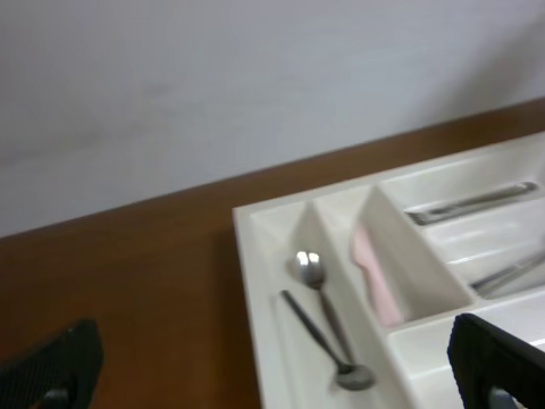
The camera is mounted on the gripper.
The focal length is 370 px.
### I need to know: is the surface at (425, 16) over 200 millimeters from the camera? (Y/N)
Y.

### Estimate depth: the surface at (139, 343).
Approximately 372 millimeters.

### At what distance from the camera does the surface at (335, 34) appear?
Approximately 563 millimeters.

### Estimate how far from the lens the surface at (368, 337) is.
That's 293 millimeters.

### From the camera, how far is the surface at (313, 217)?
It's roughly 437 millimeters from the lens.

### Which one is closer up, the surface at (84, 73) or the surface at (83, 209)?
It's the surface at (84, 73).

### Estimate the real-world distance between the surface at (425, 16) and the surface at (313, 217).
Looks like 391 millimeters.

